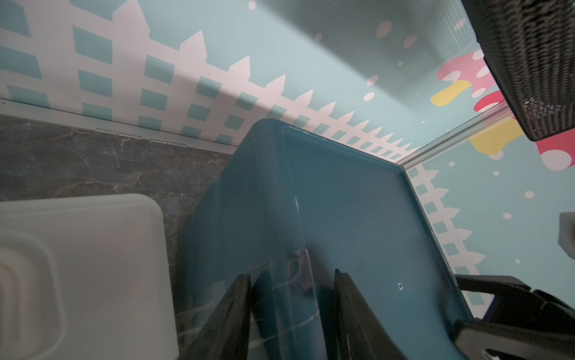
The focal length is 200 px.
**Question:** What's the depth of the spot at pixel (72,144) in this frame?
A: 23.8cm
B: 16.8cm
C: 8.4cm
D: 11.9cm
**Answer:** A

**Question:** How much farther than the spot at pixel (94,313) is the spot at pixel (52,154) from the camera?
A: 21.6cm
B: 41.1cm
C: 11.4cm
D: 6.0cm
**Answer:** C

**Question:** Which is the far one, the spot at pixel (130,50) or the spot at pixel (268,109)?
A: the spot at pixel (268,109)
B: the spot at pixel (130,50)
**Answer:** A

